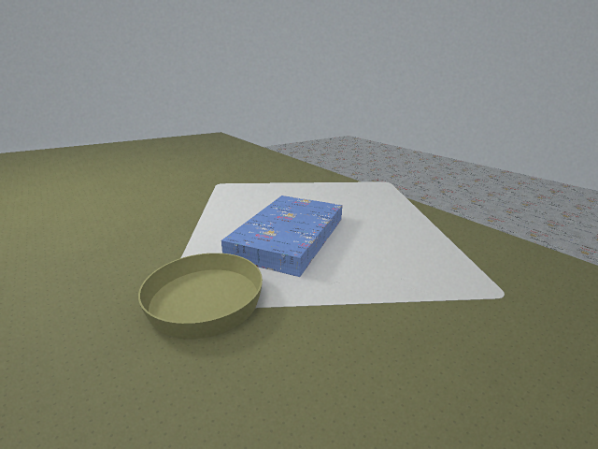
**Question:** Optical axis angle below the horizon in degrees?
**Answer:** 25°

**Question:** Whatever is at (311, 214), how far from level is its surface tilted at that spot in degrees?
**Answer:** 0°

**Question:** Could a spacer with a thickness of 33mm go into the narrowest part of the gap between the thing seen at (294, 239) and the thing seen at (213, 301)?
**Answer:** No

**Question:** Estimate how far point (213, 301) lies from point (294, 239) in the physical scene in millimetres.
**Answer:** 138mm

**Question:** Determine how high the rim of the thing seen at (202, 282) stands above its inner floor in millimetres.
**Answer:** 22mm

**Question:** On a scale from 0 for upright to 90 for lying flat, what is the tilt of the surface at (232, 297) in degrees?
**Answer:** 90°

